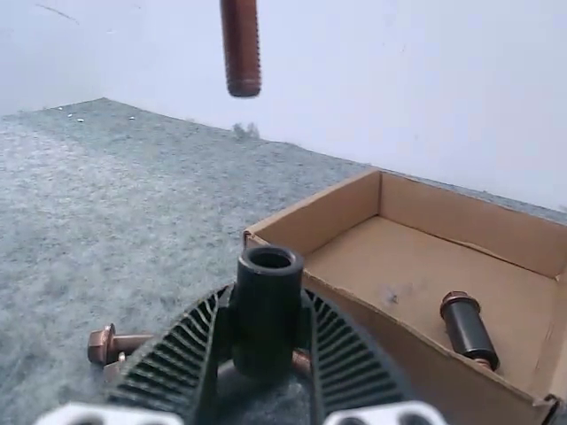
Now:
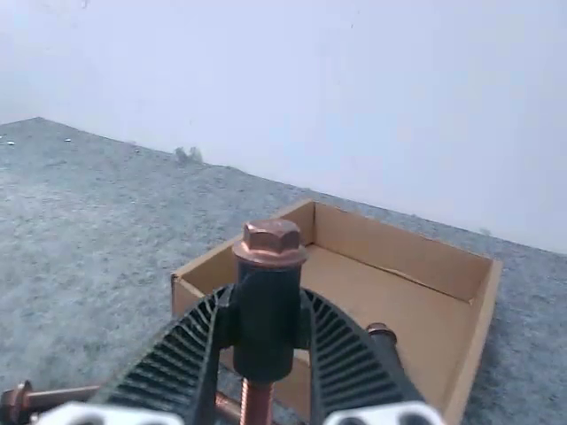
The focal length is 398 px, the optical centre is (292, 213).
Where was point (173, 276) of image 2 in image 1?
[245, 233]
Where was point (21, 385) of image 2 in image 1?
[108, 327]
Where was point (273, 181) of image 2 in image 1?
[331, 156]
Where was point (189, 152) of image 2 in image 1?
[246, 129]
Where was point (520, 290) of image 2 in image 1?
out of view
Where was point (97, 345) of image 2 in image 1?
[173, 299]
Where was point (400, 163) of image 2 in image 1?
[470, 135]
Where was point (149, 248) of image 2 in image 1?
[214, 215]
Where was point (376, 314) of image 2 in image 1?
[451, 286]
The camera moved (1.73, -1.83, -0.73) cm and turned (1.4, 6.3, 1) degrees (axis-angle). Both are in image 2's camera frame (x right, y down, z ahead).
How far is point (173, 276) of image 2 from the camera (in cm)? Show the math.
In image 1: (245, 233)
Lens distortion: small
Corrected for the turn = (245, 233) rotated by (-1.4, -6.3, -1) degrees = (200, 244)
Disparity in y = 244 - 276 = -32 px
Pixels from centre = 244 - 213 = 31 px
Depth = (focal length * move down - pixels from centre * move ahead) / disparity = (398 * (-1.83) - 31 * (-0.73)) / (-32) = (-728.34 - (-22.63)) / (-32) = -705.71 / (-32) = 22.1 cm
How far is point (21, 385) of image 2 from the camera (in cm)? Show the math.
In image 1: (108, 327)
Lens distortion: small
Corrected for the turn = (108, 327) rotated by (-1.4, -6.3, -1) degrees = (52, 349)
Disparity in y = 349 - 385 = -36 px
Pixels from centre = 349 - 213 = 136 px
Depth = (focal length * move down - pixels from centre * move ahead) / disparity = (398 * (-1.83) - 136 * (-0.73)) / (-36) = (-728.34 - (-99.28)) / (-36) = -629.06 / (-36) = 17.5 cm
